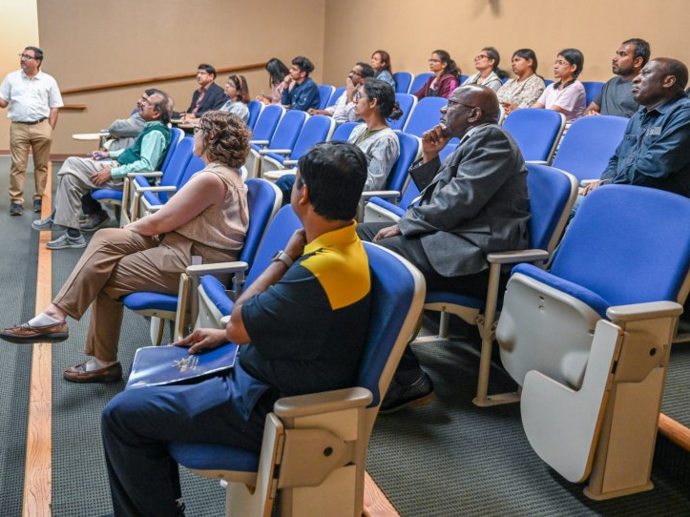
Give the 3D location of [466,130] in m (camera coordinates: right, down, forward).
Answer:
(0.45, -0.48, 2.58)

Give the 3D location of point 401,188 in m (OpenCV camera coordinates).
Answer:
(0.27, -0.33, 3.26)

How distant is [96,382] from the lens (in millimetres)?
2469

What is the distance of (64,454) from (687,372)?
6.62 ft

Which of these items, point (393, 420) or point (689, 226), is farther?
point (393, 420)

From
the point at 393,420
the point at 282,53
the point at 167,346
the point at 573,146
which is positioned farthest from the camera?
the point at 282,53

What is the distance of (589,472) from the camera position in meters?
1.79

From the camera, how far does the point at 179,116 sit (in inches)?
286

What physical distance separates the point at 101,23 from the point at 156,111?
4.82m

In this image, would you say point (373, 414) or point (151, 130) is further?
point (151, 130)

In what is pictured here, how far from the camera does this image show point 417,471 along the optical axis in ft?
6.35

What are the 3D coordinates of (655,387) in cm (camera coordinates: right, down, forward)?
(79, 33, 178)

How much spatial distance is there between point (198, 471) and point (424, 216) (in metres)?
1.27

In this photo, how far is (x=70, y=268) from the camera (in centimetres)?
385

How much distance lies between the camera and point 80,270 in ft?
7.52

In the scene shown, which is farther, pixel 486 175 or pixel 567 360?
pixel 486 175

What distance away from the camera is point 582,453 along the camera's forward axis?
1740 mm

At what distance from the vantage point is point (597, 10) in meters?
4.81

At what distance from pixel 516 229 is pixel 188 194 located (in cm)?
110

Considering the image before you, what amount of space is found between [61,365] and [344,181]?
1.71m

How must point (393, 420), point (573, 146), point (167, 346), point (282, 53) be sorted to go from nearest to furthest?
1. point (167, 346)
2. point (393, 420)
3. point (573, 146)
4. point (282, 53)

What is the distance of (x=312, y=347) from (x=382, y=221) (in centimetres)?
155

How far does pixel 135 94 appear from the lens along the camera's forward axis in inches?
332
